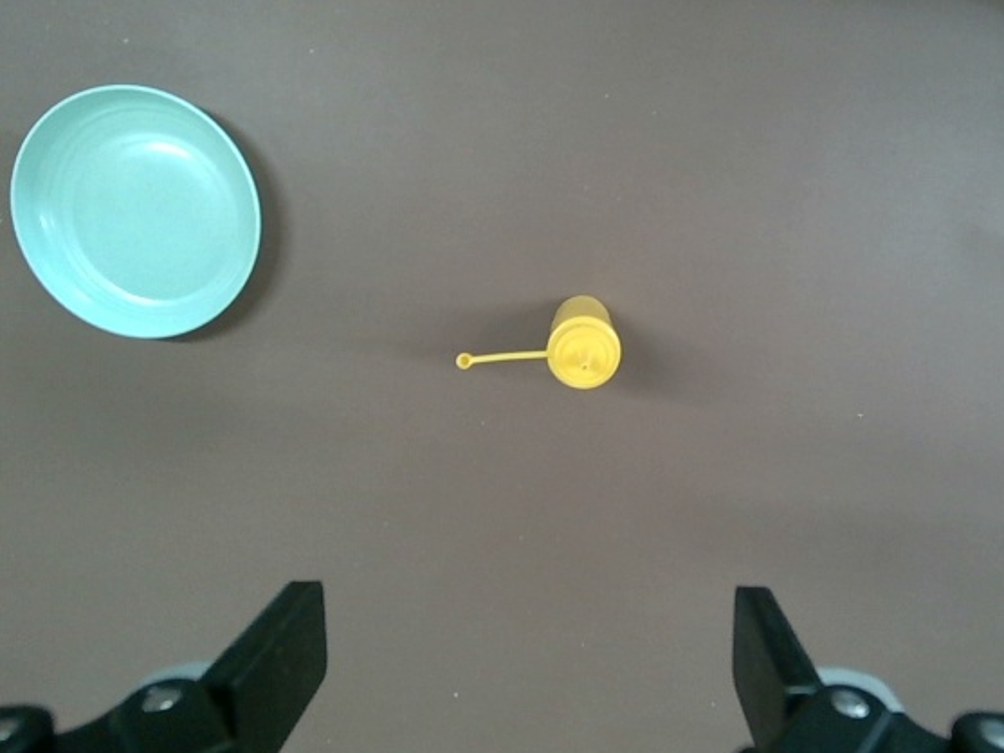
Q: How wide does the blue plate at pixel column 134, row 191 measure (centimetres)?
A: Around 19.7 centimetres across.
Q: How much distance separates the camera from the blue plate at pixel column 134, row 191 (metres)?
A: The depth is 0.569 metres.
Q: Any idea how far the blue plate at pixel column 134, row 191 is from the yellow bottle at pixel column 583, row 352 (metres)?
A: Straight line: 0.412 metres.
